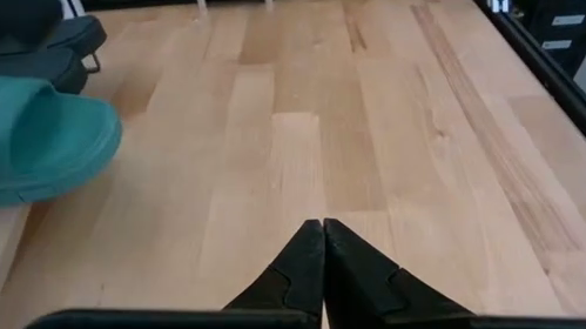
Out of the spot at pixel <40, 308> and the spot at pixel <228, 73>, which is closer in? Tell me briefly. The spot at pixel <40, 308>, it seems.
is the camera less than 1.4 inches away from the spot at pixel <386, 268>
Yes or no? No.
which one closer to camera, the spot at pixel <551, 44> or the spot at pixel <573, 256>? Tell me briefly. That would be the spot at pixel <573, 256>.
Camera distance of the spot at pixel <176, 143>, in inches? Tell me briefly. Maybe 14.6 inches.
